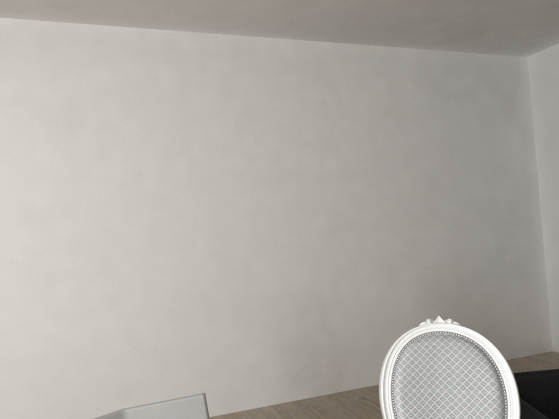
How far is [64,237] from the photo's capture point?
8.92 feet

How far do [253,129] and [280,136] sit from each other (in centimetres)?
19

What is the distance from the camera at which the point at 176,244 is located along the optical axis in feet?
9.58

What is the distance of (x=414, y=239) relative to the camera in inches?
137

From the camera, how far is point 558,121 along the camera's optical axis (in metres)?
3.70

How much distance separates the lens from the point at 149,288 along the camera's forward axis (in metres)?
2.85

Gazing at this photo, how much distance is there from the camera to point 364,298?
3.32 meters

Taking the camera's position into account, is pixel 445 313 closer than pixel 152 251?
No

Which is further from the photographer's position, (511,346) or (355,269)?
(511,346)

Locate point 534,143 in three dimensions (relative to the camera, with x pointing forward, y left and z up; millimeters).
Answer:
(3906, -2055, 531)

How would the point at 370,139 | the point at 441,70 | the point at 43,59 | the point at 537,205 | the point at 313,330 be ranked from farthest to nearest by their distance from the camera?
the point at 537,205 > the point at 441,70 > the point at 370,139 > the point at 313,330 > the point at 43,59

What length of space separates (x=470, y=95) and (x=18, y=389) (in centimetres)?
359

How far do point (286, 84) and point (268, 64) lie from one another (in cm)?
18

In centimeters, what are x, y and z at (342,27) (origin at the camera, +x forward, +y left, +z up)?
(311, -40, 117)

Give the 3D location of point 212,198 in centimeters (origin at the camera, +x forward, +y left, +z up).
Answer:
(301, 42, 7)

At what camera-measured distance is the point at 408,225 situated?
3.47 meters

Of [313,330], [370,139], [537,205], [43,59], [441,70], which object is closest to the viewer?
[43,59]

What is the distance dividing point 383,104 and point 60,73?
211 cm

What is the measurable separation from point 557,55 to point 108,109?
3.28 meters

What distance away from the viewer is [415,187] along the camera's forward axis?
351 centimetres

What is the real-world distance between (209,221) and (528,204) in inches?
101

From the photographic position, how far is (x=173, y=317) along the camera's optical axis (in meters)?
2.89

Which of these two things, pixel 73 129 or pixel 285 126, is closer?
pixel 73 129
